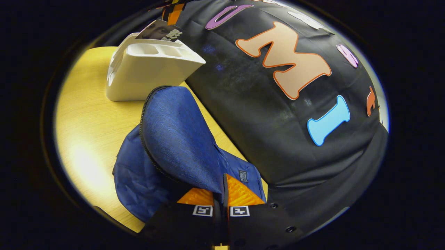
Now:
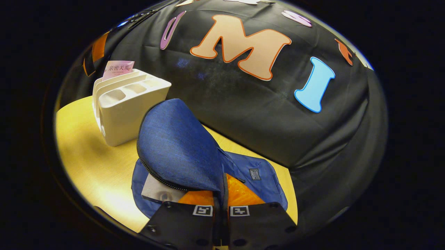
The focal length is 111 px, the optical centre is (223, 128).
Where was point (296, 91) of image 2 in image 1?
[310, 120]
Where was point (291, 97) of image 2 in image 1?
[303, 123]
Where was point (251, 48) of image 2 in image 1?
[293, 65]
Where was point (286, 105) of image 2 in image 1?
[296, 128]
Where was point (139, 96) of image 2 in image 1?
[172, 59]
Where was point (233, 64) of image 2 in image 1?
[269, 70]
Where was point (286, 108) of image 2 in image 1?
[294, 130]
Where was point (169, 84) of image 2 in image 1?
[203, 61]
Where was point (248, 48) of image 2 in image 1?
[290, 63]
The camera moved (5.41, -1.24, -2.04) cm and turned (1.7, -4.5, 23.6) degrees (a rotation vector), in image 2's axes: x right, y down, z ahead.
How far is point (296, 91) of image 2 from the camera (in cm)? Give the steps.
Match in image 1: (310, 120)
Lens distortion: too large to triangulate
Estimated depth ≈ 35.6 cm
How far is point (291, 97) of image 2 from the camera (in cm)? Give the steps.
Match in image 1: (303, 123)
Lens distortion: too large to triangulate
Estimated depth ≈ 37.2 cm
